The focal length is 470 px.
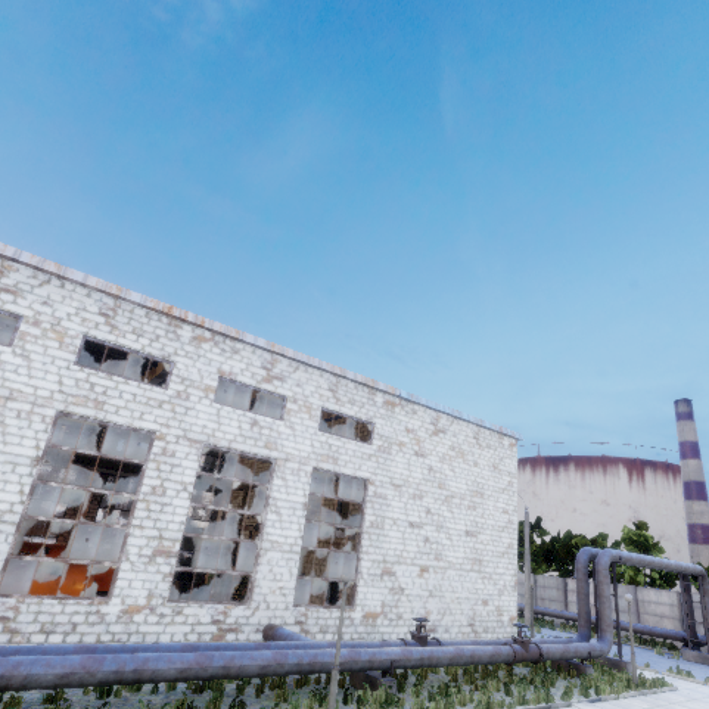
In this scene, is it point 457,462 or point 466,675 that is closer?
point 466,675

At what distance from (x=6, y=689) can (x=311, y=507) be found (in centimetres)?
1668

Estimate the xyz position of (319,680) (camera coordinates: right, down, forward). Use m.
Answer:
(-1.07, 10.09, 14.05)

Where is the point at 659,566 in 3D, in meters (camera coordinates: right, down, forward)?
(16.53, 11.59, 24.53)

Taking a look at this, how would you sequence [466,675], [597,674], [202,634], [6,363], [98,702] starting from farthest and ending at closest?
[597,674]
[466,675]
[202,634]
[6,363]
[98,702]

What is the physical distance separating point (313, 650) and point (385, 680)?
8.64 feet

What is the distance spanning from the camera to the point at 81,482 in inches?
1169

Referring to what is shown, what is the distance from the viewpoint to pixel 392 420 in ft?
71.9

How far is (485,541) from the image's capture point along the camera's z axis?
77.0ft

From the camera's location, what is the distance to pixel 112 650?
1073 cm

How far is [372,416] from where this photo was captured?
2127 centimetres

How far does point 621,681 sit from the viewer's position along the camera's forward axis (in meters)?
18.7

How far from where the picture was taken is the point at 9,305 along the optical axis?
14.4 m

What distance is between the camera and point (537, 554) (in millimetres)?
43950

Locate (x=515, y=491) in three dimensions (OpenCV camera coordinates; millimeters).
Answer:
(9038, 7811, 25839)

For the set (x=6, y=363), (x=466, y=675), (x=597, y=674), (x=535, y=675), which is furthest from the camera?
(x=597, y=674)

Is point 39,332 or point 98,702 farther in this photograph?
point 39,332

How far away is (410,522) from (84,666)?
555 inches

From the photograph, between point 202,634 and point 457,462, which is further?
point 457,462

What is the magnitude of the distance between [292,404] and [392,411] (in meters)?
5.32

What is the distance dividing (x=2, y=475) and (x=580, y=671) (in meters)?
22.4

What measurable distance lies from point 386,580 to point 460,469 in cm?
694

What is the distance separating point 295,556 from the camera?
17396 mm
